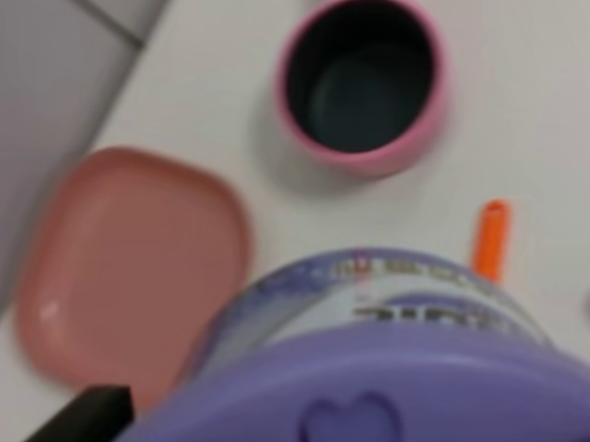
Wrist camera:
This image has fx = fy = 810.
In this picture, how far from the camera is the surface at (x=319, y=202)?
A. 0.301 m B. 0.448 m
B.
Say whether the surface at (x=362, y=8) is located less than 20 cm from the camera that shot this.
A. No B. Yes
A.
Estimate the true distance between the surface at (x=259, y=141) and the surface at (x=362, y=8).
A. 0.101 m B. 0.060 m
A.
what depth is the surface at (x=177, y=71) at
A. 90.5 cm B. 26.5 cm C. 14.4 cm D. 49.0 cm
D.
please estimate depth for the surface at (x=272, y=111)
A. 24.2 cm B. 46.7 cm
B.
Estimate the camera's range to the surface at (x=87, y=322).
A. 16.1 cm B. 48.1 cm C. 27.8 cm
B.
